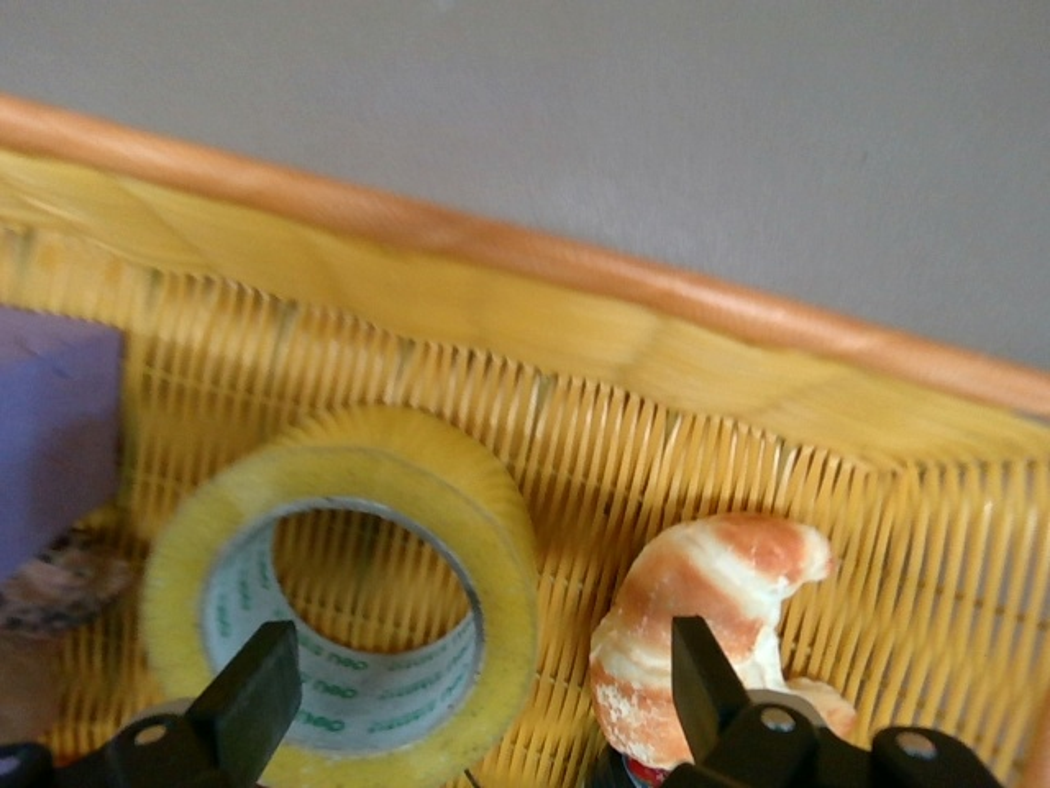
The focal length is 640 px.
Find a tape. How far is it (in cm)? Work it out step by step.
Location: (406, 718)
Edges: (142, 601), (535, 594)
Span in pixels = sqrt((535 - 142)^2 + (601 - 594)^2) = 393 px
Actual span: about 10.8 cm
Distance from the camera = focal length * actual span / span in pixels = 640 * 10.8 / 393 = 17.6 cm
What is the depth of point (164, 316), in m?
0.201
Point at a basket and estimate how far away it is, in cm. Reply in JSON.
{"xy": [647, 398], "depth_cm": 20.5}
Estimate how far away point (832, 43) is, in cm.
19.2
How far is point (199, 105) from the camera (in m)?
0.196
